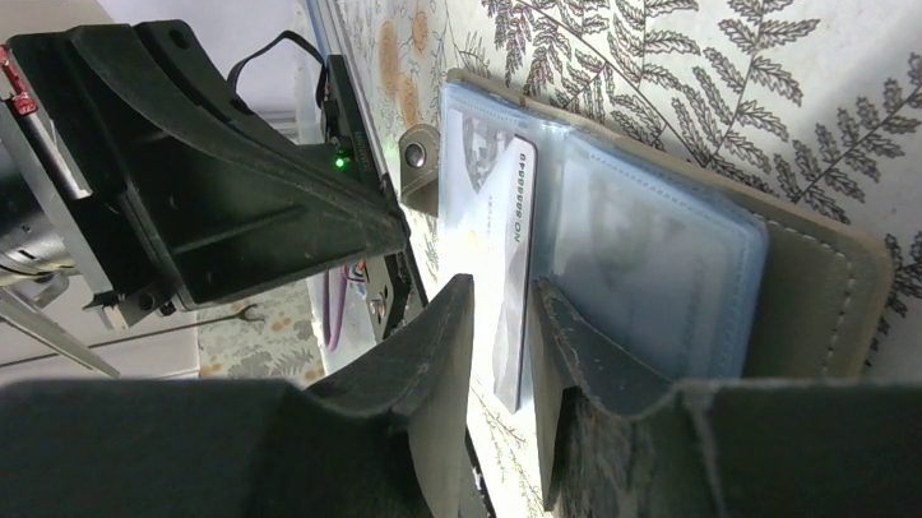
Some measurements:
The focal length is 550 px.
> What lateral offset do the fingertips have to make up to be aligned with the white credit card at (489,157)?
0.4 cm left
> Please estimate how far the white credit card at (489,157) lies ahead of the gripper tips along its pointing axis.
1. 3.6 cm
2. 5.1 cm
3. 7.2 cm
1
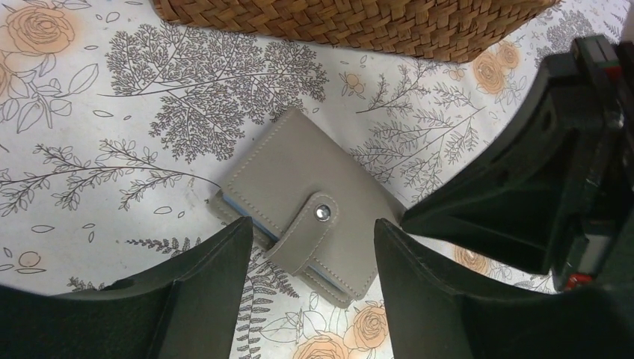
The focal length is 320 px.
> What lateral offset do the fingertips have to make up to be aligned with the wicker basket at (443,30)?
1. 9.0 cm left
2. 9.0 cm right
2
> Please estimate how far the wicker basket at (443,30) lies ahead of the gripper tips along its pointing axis.
1. 9.5 cm
2. 14.5 cm
2
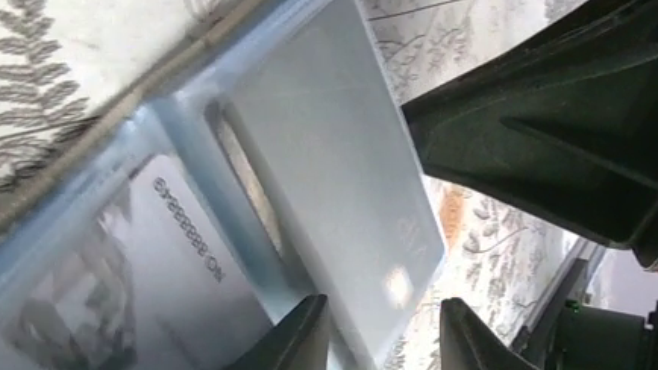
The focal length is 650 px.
> What lateral offset do the fingertips have to make up to be aligned with the white credit card at (138,316)?
1. 3.8 cm left
2. 3.8 cm right
1
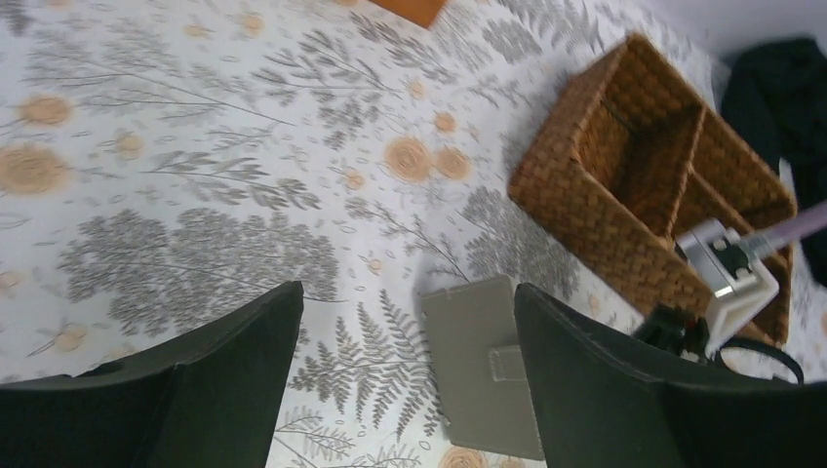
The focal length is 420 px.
> What lateral offset do the fingertips have to make up to be aligned with the wicker basket at (639,168)?
1. 23.1 cm left
2. 23.1 cm right
2
